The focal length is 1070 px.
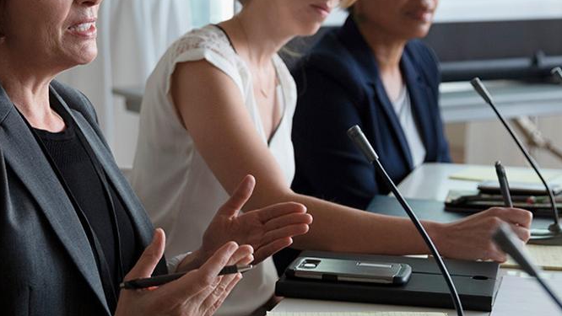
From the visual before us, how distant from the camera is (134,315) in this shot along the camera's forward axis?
52.4 inches

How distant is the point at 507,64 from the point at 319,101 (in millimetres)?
1828

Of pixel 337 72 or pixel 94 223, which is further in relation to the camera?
pixel 337 72

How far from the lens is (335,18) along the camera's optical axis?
3.99 meters

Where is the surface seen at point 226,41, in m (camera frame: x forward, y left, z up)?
(2.23, 0.11, 0.24)

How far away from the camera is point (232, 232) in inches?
67.4

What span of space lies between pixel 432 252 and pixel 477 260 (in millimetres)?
378

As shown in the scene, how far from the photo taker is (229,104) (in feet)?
6.80

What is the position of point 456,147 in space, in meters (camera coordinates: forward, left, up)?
(6.35, -1.03, 0.06)

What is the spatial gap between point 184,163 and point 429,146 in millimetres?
997

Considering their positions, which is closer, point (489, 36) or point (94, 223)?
point (94, 223)

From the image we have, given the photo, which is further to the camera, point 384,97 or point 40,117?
point 384,97

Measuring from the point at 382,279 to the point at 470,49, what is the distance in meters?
2.77

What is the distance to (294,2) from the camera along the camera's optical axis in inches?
93.0

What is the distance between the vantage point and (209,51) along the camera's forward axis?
6.99 ft

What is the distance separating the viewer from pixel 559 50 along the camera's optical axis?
4.48m

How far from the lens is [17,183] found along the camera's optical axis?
4.81 ft

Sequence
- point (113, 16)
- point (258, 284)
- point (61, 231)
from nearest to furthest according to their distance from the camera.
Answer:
point (61, 231)
point (258, 284)
point (113, 16)

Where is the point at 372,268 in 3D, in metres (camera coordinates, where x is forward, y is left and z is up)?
(1.69, -0.14, -0.17)

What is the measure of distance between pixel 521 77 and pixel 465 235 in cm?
256

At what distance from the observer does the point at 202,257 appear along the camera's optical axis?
5.76 feet

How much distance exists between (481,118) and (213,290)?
2784 mm

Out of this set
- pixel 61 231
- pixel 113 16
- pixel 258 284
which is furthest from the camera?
pixel 113 16
